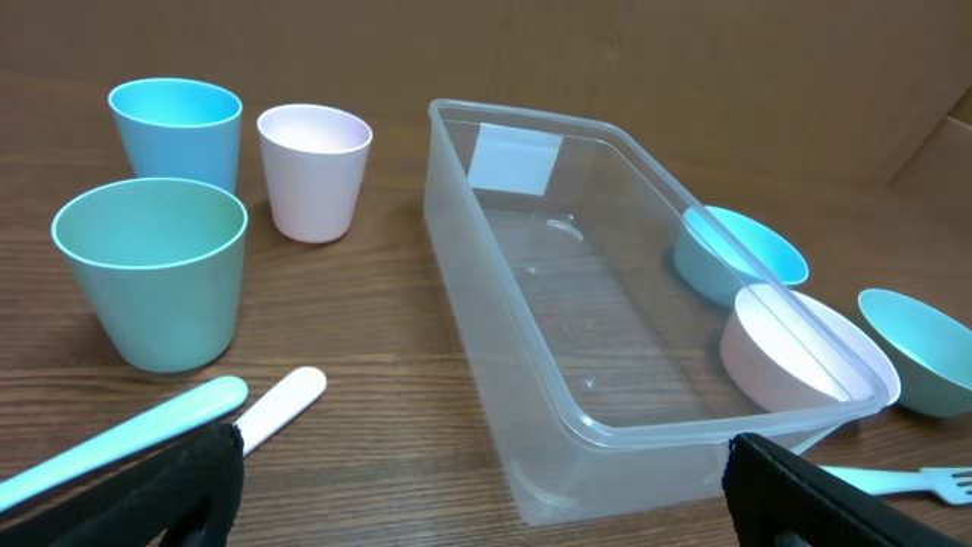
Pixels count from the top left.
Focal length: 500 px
**Question:** To tow the white cup toward the nearer side edge of the picture, do you pull it left?
**Answer:** yes

**Question:** To find the white cup in a copy of this photo flipped top-to-bottom, should you look on the left or right?
**Answer:** left

